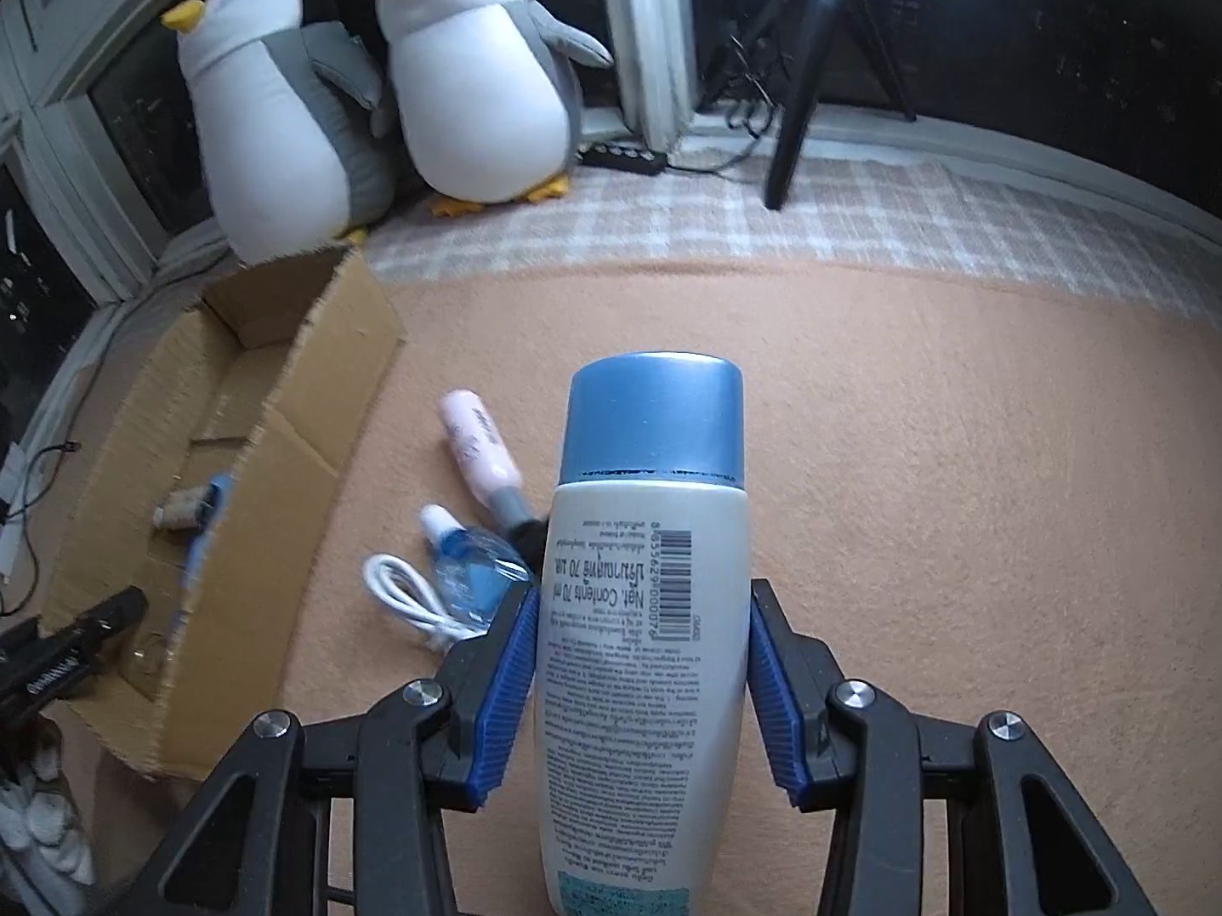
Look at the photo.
The physical length of the light-blue cap at 650,414 comes to roughly 3.8 cm.
Checking the small blue bottle at 475,564 against the light-blue cap at 650,414, the one with less depth is the light-blue cap.
